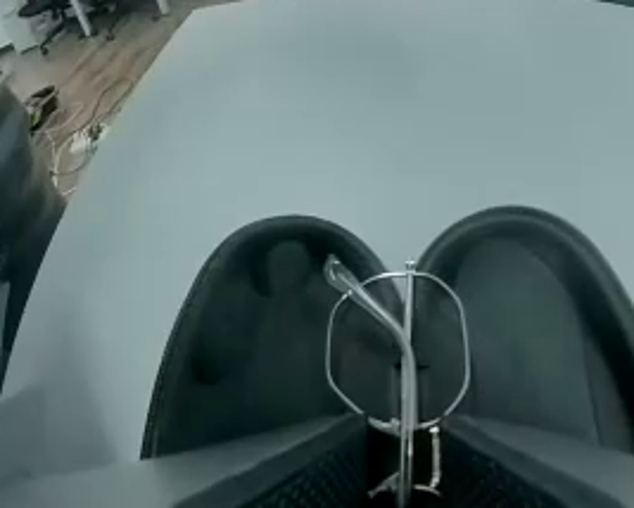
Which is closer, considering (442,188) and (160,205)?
(442,188)

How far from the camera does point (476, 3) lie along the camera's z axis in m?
0.302

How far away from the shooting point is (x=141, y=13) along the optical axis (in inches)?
93.23

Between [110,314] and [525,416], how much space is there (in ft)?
0.558

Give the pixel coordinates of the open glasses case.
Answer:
(535,307)

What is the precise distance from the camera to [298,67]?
0.836 feet

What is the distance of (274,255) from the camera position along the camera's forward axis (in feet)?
0.423

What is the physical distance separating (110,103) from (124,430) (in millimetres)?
2000

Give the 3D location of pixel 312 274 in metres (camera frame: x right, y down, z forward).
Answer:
(-0.002, 0.007, 0.133)

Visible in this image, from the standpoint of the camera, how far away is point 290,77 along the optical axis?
0.813ft

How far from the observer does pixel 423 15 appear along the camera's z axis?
0.290m

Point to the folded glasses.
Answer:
(397,326)

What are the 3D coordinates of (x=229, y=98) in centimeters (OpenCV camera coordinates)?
(-6.4, -10.6, 24.2)

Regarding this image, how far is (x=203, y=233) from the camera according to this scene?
6.96 inches

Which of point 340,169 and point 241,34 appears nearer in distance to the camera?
point 340,169

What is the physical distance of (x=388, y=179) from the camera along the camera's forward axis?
0.581 ft

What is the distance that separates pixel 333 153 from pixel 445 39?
0.560 feet

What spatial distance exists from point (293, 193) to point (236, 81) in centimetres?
13.0

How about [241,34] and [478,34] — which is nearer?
[478,34]
